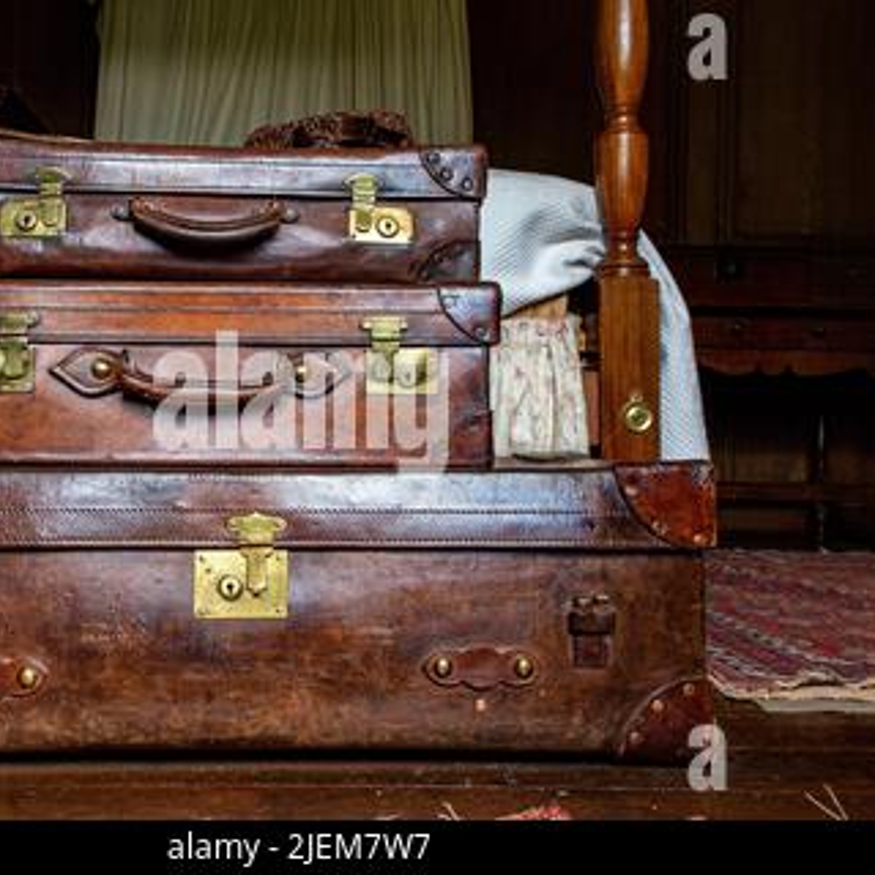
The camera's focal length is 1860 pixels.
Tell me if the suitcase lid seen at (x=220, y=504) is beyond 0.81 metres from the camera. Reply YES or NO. YES.
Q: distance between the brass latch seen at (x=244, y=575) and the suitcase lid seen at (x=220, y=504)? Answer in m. Around 0.06 metres, point to point.
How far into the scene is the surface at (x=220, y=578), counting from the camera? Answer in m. 1.51 metres from the camera.
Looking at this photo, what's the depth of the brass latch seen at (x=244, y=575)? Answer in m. Estimated at 1.51 metres.
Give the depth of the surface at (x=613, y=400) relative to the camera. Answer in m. Close to 1.84 metres.
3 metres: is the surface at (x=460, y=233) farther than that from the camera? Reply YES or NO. NO.
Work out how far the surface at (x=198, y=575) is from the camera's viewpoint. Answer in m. The camera is 1.52 metres from the surface at (x=198, y=575).
